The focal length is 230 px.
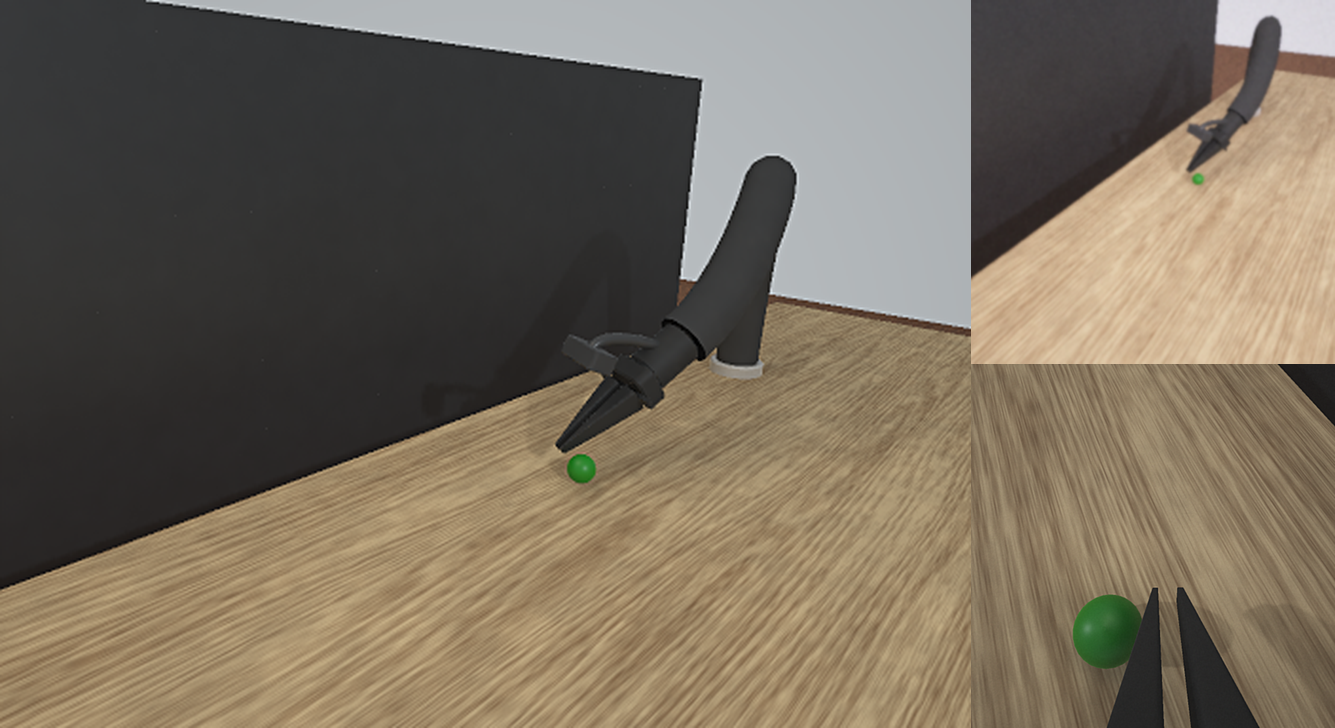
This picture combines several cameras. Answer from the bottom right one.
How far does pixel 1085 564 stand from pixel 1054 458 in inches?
3.51

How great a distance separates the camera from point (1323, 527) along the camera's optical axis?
0.161m

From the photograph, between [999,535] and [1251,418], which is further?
[1251,418]

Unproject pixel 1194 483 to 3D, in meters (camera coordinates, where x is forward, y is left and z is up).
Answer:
(0.170, -0.031, 0.047)

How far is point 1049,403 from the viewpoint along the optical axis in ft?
0.633

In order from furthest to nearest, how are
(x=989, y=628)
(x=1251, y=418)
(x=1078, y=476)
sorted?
1. (x=1251, y=418)
2. (x=1078, y=476)
3. (x=989, y=628)

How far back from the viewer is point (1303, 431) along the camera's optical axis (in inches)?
7.72

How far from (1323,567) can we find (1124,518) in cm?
13.7

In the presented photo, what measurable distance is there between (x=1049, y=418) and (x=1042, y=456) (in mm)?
40

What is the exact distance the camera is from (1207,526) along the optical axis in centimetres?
15.7

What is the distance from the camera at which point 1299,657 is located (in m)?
0.129

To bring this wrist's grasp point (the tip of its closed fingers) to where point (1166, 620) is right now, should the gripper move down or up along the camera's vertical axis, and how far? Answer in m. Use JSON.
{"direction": "down", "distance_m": 0.021}

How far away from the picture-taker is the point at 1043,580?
0.137m

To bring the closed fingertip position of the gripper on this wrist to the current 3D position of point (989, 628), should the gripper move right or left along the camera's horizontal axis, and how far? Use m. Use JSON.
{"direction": "left", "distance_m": 0.098}

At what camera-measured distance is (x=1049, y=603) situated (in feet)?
0.435

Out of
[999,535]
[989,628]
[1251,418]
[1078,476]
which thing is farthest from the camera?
[1251,418]

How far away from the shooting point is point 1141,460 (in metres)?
0.175

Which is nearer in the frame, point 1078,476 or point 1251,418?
point 1078,476

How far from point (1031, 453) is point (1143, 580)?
130 mm

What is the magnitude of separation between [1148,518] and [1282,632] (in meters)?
0.108

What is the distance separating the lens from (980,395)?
0.192m

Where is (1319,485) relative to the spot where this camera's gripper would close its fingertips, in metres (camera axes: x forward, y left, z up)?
(0.070, -0.122, 0.069)

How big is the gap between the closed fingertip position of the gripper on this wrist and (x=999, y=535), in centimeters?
11.8

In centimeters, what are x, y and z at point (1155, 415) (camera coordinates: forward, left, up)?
(19.4, -0.3, 11.2)

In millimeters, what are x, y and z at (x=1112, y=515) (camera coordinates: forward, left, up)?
(156, 28, 21)

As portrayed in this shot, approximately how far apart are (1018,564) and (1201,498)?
0.426 ft
